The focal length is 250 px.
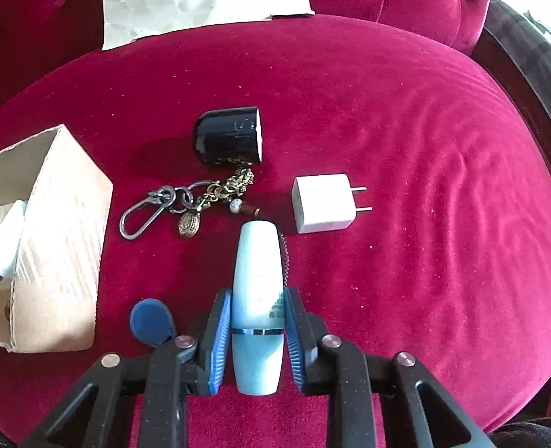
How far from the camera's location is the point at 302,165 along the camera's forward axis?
0.161m

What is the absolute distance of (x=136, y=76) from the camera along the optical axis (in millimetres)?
195

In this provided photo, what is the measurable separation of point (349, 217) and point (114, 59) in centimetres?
33.1

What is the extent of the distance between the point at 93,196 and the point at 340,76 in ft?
0.737

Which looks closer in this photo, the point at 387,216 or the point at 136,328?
the point at 136,328

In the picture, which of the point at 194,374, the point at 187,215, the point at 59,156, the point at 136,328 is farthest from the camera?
the point at 187,215

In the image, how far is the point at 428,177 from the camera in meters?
0.166

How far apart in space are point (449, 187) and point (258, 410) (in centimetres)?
20.7

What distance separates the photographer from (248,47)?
21.2cm

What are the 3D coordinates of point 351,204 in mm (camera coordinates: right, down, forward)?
(40, -10, 126)

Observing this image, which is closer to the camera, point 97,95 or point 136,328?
point 136,328

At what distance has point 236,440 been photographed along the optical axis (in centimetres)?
9.7

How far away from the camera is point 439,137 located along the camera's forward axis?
0.183 meters

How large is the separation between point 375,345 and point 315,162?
0.397 ft

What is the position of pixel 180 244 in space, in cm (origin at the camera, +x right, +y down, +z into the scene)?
(-5.6, 1.2, 13.8)

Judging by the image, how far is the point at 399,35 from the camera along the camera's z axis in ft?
0.861

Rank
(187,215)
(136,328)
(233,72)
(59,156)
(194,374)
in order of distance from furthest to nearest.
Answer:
1. (233,72)
2. (187,215)
3. (136,328)
4. (59,156)
5. (194,374)

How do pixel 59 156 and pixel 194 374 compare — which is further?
pixel 59 156

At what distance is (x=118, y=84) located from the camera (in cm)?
19.1

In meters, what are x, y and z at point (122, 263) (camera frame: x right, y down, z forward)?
(-0.094, 0.024, 0.130)

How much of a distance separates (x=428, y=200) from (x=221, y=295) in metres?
0.157

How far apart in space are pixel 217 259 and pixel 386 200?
11.5 centimetres

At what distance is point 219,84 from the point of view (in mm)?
187
